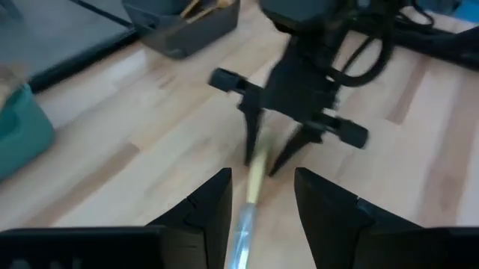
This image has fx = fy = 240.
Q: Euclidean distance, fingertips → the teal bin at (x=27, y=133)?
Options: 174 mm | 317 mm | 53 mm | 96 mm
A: 317 mm
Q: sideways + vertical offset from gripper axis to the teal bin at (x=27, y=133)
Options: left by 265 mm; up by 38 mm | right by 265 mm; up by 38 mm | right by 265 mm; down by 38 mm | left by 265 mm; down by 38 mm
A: left by 265 mm; down by 38 mm
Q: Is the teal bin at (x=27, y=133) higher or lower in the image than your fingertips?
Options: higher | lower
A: higher
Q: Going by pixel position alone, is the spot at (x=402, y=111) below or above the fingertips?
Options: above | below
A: above
